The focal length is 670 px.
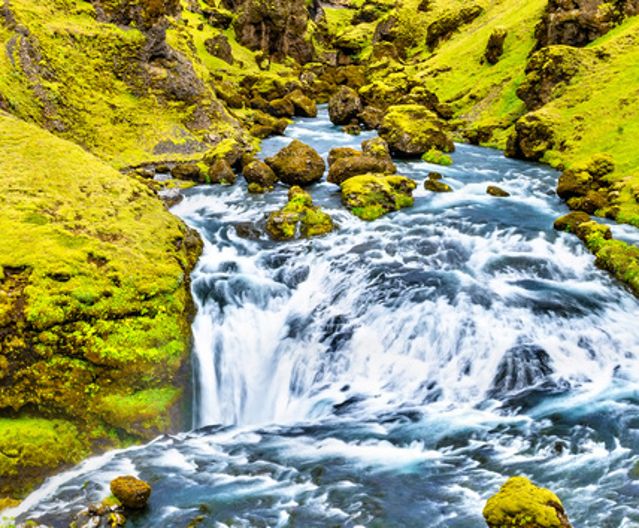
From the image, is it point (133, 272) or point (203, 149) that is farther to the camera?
point (203, 149)

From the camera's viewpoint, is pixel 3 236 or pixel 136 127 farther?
pixel 136 127

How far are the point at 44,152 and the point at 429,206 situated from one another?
25.3m

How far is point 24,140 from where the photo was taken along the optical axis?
122 ft

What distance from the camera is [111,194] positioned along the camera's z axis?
34.8 m

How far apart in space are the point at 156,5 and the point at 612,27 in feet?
159

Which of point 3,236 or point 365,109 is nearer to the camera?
point 3,236

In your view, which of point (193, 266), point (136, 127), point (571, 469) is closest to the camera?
point (571, 469)

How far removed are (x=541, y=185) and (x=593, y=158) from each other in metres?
5.17

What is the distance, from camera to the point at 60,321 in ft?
86.3

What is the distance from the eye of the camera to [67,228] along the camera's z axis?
30.7 metres

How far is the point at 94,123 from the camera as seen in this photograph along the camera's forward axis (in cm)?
5336

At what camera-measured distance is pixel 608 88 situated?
64.8m

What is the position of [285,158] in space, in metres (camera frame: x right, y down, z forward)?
(-2.51, -7.92, 51.91)

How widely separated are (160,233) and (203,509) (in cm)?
1603

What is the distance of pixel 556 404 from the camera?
2820cm

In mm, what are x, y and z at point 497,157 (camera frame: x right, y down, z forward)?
(17704, -10363, 66300)

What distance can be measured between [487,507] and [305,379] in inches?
513

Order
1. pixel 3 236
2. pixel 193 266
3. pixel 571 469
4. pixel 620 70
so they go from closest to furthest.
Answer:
pixel 571 469, pixel 3 236, pixel 193 266, pixel 620 70

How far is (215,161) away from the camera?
53619 millimetres

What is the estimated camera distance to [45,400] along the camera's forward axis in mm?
24743

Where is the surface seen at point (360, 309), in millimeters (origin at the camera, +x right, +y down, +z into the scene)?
(2093, 2363, 33346)

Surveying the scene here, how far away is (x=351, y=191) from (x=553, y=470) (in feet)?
89.5
